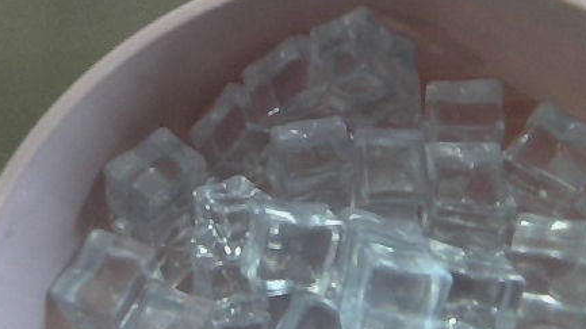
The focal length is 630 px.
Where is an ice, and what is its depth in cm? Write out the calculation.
Location: (99, 289)
Opposite edges: (77, 326), (126, 237)
Span in pixels = sqrt((126 - 77)**2 + (326 - 237)**2) = 102 px
True span ~ 2.8 cm
Depth = focal length * true span / span in pixels = 630 * 2.8 / 102 = 17.3 cm
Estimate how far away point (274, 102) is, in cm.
18.5
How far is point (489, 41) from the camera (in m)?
0.169
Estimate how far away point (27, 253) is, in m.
0.159
